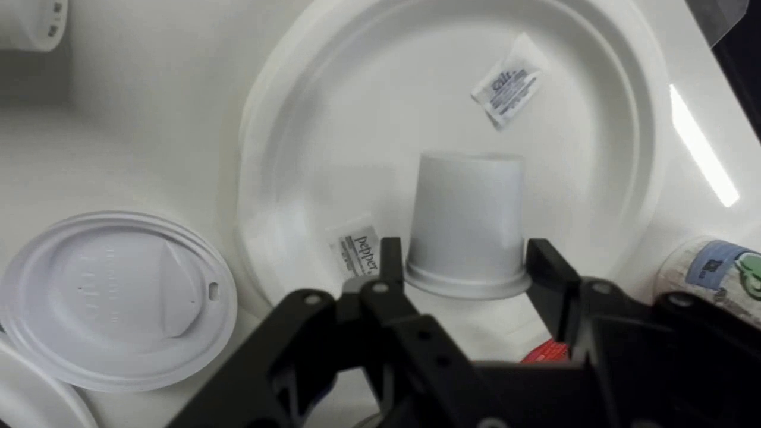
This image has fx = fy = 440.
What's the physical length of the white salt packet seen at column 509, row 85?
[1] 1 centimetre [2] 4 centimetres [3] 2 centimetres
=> [2] 4 centimetres
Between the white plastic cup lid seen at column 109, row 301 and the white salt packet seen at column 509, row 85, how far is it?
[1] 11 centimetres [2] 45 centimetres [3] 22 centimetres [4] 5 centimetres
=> [3] 22 centimetres
